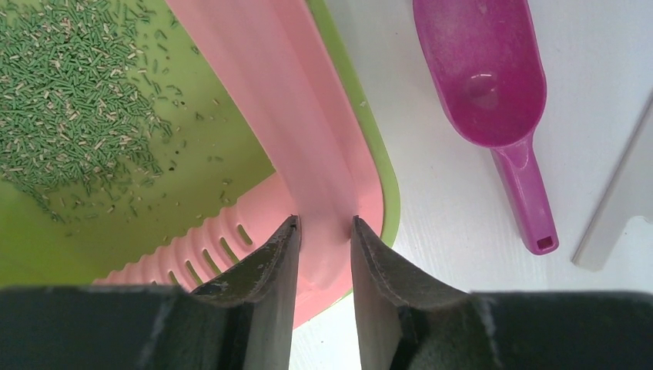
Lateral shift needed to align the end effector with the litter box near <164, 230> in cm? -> left by 12.2
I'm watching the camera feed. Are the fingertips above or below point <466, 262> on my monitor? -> Above
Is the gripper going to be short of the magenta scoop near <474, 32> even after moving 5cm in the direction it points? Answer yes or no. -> Yes
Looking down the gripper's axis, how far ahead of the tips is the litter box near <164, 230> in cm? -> 4.9
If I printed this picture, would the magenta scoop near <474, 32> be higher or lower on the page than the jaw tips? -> Higher
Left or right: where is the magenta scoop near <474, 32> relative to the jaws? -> right
